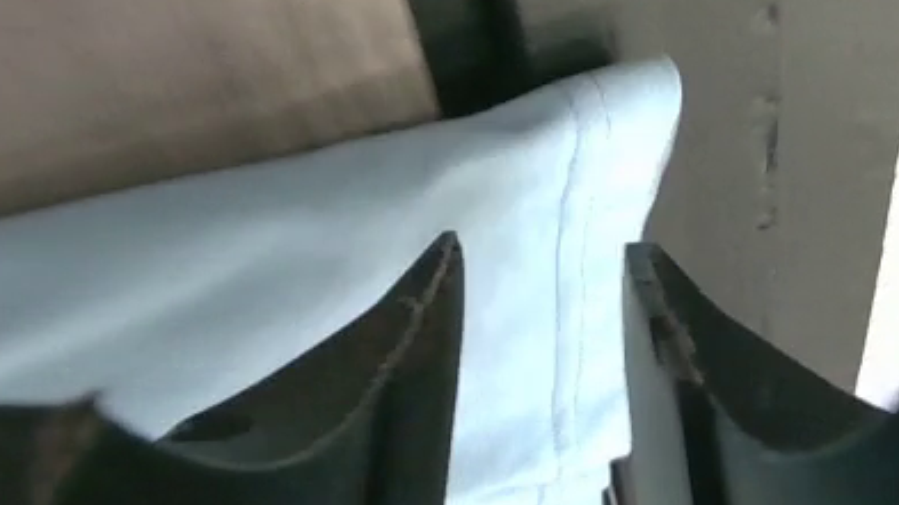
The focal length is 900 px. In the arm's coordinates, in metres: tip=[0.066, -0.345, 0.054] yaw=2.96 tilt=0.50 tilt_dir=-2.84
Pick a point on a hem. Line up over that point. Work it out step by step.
Hem: at (570, 286)
Where the gripper would land: (475, 151)
Error right in the image: about 0.022 m
Error up in the image: about -0.049 m
Image right, in the arm's axes = (cos(yaw), sin(yaw)) = (cos(2.96), sin(2.96)) = (-0.984, 0.181)
Image up, in the arm's axes = (-sin(yaw), cos(yaw)) = (-0.181, -0.984)
Move = error right * image right + error up * image up = 0.022 * (-0.984, 0.181) + (-0.049) * (-0.181, -0.984) = (-0.013, 0.052) m
Target = tip + move = (0.066, -0.345) + (-0.013, 0.052) = (0.053, -0.293) m
Distance to move = sqrt((-0.013)^2 + 0.052^2) = 0.054 m
Lined up to begin with (within 0.02 m)? 0.054 >= 0.02, so no
